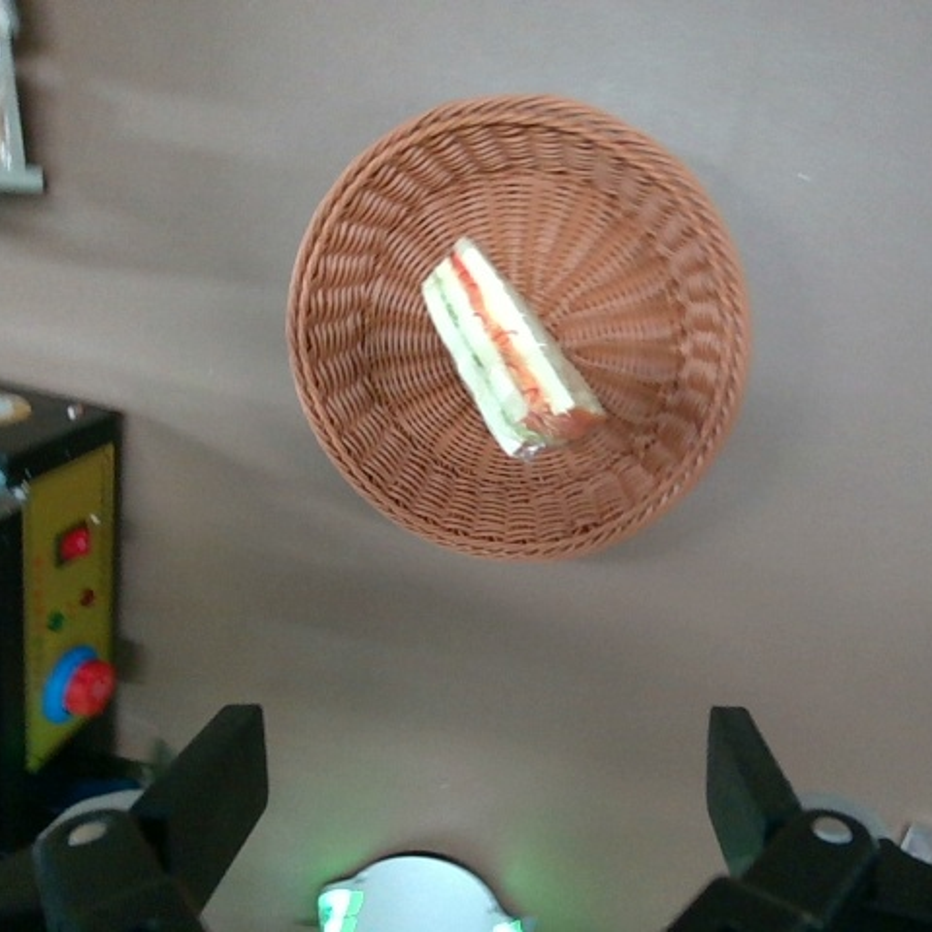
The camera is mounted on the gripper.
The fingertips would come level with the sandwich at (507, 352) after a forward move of 0.289 m.
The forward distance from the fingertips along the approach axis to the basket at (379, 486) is 0.362 m.
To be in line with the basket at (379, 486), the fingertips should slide 0.103 m to the left.
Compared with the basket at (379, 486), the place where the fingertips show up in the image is lower.
